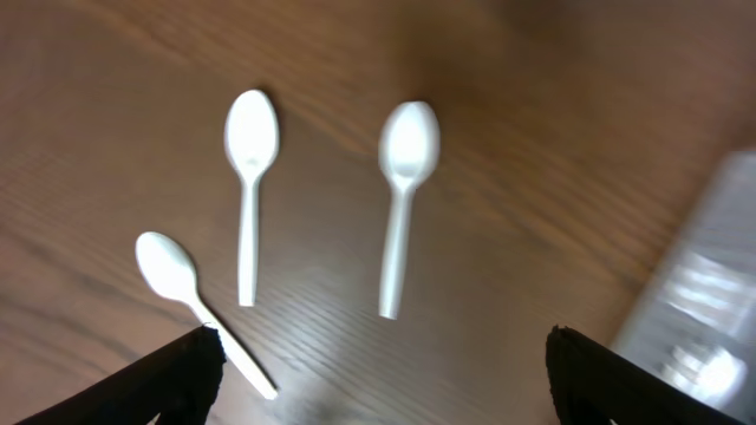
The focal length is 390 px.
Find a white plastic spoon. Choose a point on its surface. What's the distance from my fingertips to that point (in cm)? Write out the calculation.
Where the fingertips would meet: at (377, 349), depth ≈ 9.5 cm
White plastic spoon: at (410, 129), depth ≈ 29.9 cm
Forward = object depth - fingertip depth = 29.9 - 9.5 = 20.4 cm
Right of the fingertips ≈ 2.4 cm
Down from the fingertips ≈ -9.9 cm
Total distance = √(forward² + right² + down²) = √(20.4² + 2.4² + (-9.9)²) = 22.8 cm
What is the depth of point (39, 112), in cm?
31.0
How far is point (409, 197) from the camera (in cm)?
30.3
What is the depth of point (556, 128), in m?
0.299
